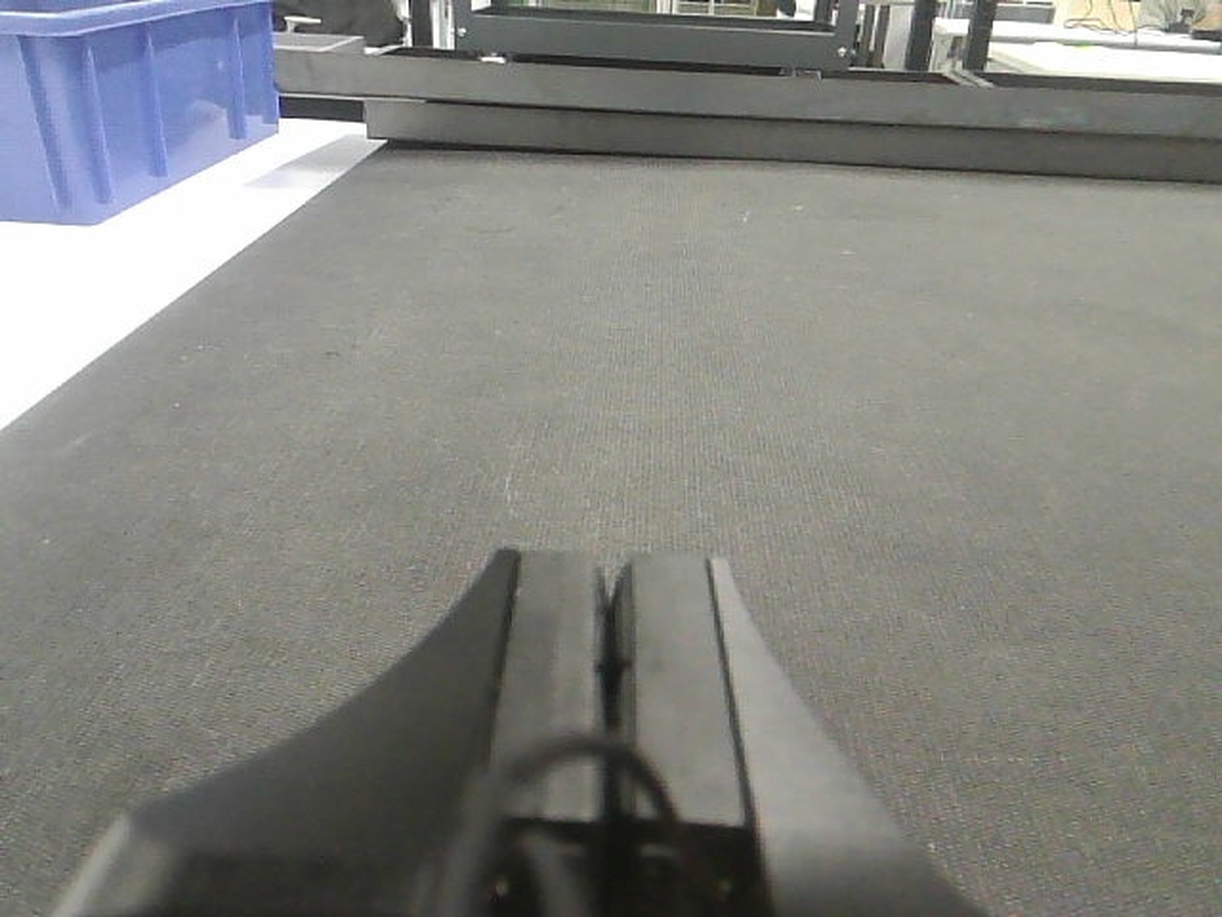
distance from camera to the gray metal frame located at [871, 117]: 98.8 cm
